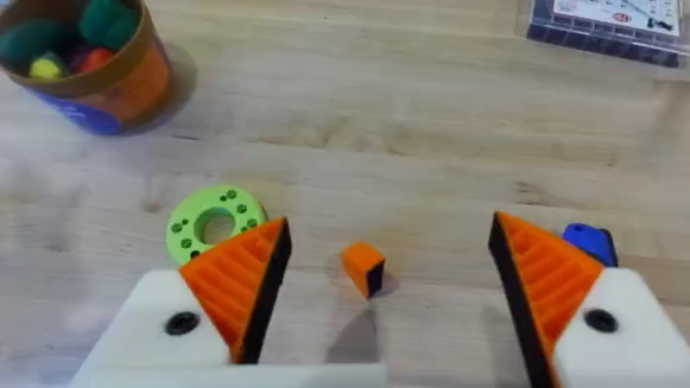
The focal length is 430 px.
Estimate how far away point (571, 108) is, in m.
0.50
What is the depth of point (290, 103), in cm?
49.2
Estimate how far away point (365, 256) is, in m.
0.34
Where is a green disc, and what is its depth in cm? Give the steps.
Pixel: (217, 201)
Edge pixels: (167, 239), (250, 196)
Size in the image = sqrt((250 - 167)**2 + (239 - 196)**2) = 93 px
True size ~ 8.4 cm
Distance from the camera = focal length * true size / size in the image = 430 * 8.4 / 93 = 38.8 cm
